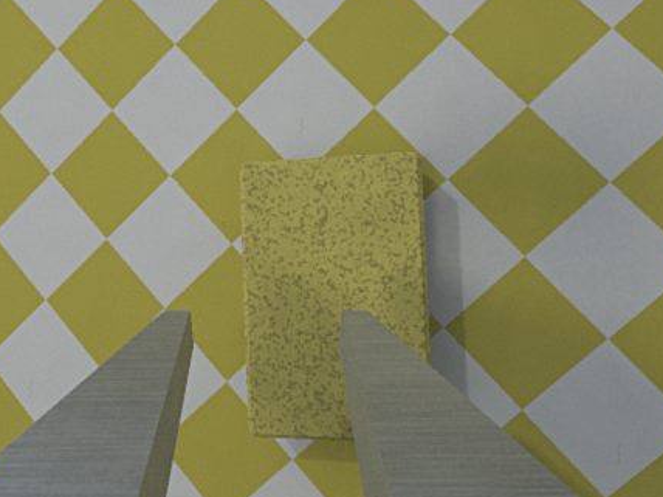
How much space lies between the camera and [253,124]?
0.192 m

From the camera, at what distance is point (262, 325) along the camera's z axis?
17.1 cm

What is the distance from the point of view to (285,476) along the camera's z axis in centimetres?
20.0

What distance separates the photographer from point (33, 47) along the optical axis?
0.644 feet

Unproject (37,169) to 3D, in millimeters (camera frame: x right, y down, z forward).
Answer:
(-141, -38, 200)

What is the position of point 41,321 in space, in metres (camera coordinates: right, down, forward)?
(-0.138, 0.034, 0.203)

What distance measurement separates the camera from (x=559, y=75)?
7.26 inches

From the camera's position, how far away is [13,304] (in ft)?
0.669

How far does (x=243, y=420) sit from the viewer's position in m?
0.200

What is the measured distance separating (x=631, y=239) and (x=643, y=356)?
1.75 inches

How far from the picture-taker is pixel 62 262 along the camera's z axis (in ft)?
0.660

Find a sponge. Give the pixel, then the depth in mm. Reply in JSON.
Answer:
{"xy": [321, 270], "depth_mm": 168}
